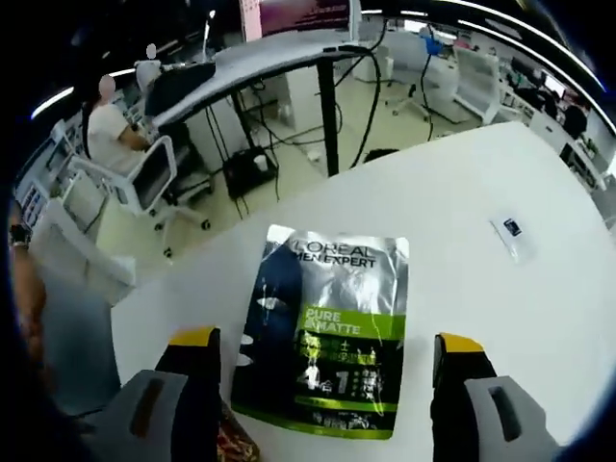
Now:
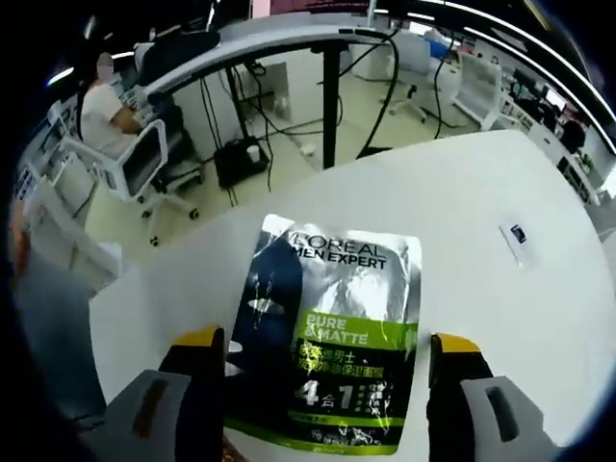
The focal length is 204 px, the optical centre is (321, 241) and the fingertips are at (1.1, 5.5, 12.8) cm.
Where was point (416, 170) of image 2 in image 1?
[409, 173]
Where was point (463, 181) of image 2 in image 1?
[457, 180]
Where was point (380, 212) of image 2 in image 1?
[376, 215]
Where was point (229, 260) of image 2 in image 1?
[239, 267]
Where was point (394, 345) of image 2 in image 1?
[384, 335]
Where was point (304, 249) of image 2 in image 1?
[304, 254]
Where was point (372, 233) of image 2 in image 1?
[363, 236]
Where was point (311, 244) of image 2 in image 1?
[309, 249]
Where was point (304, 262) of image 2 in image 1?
[304, 264]
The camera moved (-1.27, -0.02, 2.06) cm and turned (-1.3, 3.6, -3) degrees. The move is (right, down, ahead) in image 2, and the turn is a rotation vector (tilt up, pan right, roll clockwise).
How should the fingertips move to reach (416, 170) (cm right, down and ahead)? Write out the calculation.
In image 1: (409, 173)
Lens distortion: too large to triangulate
Depth by eye ~ 18.8 cm
Right of the camera ~ 9.9 cm
Down from the camera ~ -7.4 cm
Offset = (right, down, depth) - fingertips = (9.9, -7.4, 18.8) - (1.1, 5.5, 12.8) = (8.8, -12.9, 6.0) cm
Between the fingers? no
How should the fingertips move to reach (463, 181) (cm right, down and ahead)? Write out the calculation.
In image 1: (457, 180)
Lens distortion: too large to triangulate
Depth by eye ~ 18.5 cm
Right of the camera ~ 16.3 cm
Down from the camera ~ -6.9 cm
Offset = (right, down, depth) - fingertips = (16.3, -6.9, 18.5) - (1.1, 5.5, 12.8) = (15.2, -12.4, 5.7) cm
Between the fingers? no
